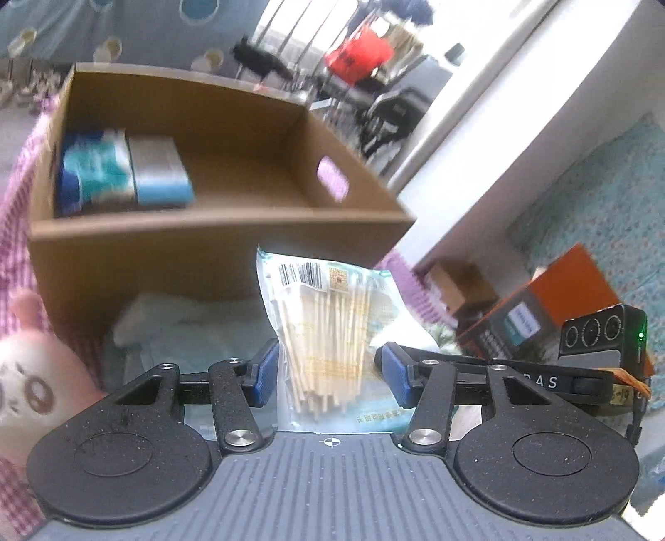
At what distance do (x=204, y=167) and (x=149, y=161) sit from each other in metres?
0.09

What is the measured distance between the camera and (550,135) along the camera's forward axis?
778mm

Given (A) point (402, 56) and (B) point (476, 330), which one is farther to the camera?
(A) point (402, 56)

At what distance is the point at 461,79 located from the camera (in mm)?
913

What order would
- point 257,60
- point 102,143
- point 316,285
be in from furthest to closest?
point 257,60
point 102,143
point 316,285

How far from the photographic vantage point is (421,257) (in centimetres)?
112.9

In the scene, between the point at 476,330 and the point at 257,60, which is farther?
the point at 257,60

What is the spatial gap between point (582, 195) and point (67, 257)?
1.57 metres

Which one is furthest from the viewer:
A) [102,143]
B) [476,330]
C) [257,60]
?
[257,60]

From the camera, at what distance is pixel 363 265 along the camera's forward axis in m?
0.37

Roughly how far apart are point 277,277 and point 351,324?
0.151 ft

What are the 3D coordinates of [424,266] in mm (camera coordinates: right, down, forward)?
(355, -31, 1181)

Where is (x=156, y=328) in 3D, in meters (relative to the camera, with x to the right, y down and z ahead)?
(-0.116, 0.036, 0.180)

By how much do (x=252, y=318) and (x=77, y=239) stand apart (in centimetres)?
16.9

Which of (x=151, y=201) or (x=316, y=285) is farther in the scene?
(x=151, y=201)

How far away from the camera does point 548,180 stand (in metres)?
1.07

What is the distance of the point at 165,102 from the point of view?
30.4 centimetres

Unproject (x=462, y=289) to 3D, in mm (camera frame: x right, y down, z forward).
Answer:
(495, 59, 1131)

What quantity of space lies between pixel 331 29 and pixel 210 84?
5.225ft

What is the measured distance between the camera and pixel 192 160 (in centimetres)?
37.6

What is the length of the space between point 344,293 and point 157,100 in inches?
13.31

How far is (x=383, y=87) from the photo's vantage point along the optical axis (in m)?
1.49

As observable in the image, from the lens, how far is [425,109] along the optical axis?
1165 mm
